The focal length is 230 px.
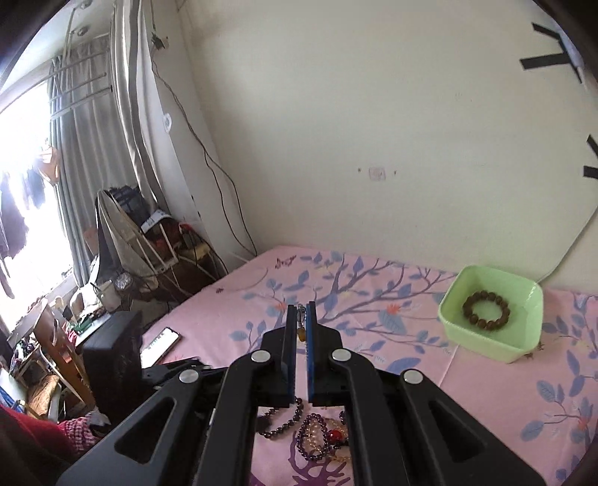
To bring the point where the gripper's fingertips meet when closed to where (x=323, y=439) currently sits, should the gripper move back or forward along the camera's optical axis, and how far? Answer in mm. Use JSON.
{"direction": "forward", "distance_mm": 85}

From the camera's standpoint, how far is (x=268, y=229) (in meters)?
0.763

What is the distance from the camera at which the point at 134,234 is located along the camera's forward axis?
0.646 metres

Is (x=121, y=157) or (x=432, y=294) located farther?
(x=121, y=157)

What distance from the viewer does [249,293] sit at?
559 millimetres

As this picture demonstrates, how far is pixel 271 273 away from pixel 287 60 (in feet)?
1.784

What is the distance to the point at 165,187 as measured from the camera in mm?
874

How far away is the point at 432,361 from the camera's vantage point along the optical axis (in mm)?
263

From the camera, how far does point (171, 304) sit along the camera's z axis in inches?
28.10

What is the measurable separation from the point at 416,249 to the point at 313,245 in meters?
0.304

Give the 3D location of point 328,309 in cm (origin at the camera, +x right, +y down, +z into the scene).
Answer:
(5.4, 10.4, 43.5)

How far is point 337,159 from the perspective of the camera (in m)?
0.454

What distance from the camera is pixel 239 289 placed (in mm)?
584

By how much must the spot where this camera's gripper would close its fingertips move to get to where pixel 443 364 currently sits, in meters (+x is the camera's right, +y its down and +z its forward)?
(0.200, 0.117, 0.122)

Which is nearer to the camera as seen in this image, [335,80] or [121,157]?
[335,80]

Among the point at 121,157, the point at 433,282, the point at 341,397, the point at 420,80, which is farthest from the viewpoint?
the point at 121,157

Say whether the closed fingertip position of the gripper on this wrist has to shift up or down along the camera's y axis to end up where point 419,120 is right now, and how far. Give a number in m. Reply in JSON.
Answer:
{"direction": "up", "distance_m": 0.261}

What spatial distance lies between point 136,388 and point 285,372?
16.3cm

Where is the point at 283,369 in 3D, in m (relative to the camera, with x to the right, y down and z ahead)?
(-0.006, 0.041, 0.074)

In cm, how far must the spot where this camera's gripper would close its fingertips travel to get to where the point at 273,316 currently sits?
34.8

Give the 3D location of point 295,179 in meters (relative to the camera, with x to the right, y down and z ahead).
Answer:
(-0.012, -0.193, 0.566)

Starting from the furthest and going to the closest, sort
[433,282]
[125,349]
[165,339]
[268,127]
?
[268,127]
[165,339]
[433,282]
[125,349]

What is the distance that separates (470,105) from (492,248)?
252 millimetres

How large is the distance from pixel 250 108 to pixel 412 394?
2.182 ft

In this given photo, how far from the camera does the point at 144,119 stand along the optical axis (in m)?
0.685

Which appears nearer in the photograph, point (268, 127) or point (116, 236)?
point (268, 127)

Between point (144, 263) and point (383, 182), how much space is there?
0.773 m
